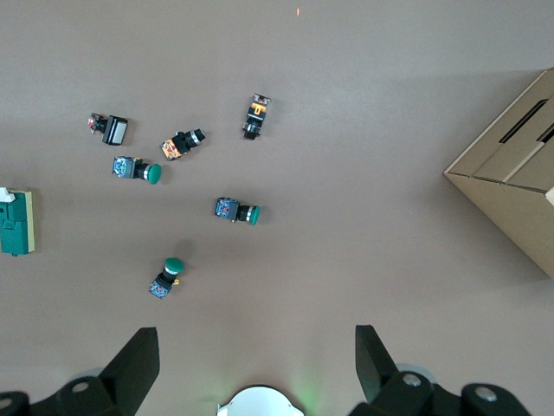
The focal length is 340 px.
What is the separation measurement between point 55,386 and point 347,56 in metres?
0.91

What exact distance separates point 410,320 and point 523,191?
0.36m

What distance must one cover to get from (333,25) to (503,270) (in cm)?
56.4

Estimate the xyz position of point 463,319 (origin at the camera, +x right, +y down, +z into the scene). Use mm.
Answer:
(375, 223, 674)

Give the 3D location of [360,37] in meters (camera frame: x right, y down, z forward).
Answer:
(0.141, -0.297, 0.576)

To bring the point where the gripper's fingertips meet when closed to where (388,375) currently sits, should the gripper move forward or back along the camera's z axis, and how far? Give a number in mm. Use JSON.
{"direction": "back", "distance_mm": 51}

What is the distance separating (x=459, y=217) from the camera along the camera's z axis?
0.63 meters

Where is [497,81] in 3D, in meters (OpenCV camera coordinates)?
(0.384, -0.226, 0.584)

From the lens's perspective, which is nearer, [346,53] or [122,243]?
[346,53]

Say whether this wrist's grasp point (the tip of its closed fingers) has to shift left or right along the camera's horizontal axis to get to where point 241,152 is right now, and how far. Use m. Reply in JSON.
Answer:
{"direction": "left", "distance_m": 0.059}

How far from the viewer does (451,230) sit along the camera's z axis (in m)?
0.64

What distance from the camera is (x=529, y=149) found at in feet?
1.49

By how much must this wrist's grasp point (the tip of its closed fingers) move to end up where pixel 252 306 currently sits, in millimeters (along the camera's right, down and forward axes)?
(-43, 137, 516)

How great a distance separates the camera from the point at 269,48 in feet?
1.91

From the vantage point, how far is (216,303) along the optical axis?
26.81 inches

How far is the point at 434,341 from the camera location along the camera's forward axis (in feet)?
2.25

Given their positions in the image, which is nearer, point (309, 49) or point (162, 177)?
point (309, 49)

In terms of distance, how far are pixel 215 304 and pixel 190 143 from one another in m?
0.32

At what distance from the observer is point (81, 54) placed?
0.59 meters

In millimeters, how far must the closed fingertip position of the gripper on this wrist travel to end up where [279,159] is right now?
481

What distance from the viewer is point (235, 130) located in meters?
0.61

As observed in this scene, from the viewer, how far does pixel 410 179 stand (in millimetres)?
622

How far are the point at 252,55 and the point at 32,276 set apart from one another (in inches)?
24.44

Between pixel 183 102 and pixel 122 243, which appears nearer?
pixel 183 102

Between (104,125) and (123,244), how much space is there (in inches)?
9.07
